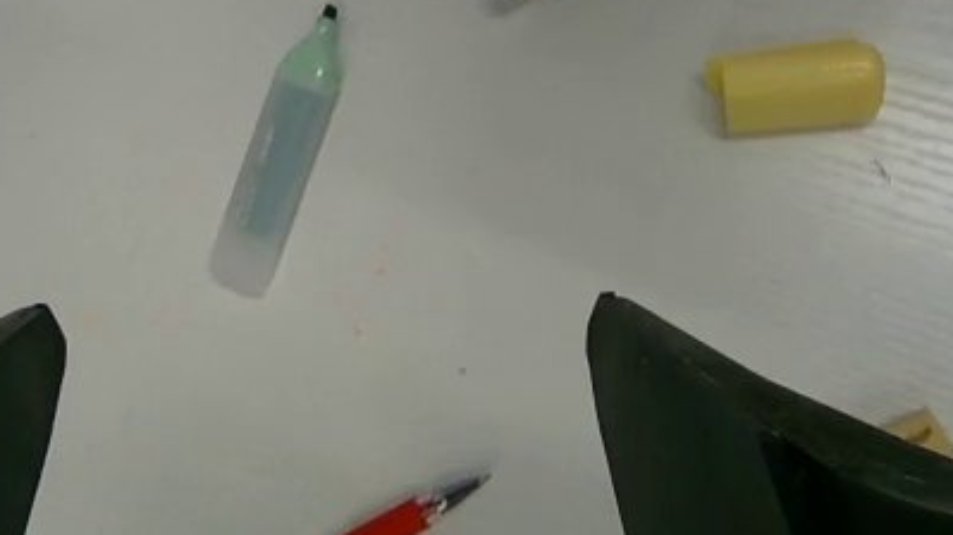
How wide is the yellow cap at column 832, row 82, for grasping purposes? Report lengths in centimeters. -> 2.4 centimeters
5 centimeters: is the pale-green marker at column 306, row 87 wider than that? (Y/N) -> N
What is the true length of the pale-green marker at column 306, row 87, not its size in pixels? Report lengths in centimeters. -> 10.4 centimeters
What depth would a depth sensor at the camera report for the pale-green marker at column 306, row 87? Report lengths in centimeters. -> 32.4 centimeters
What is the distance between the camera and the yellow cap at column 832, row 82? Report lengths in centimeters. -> 24.9 centimeters
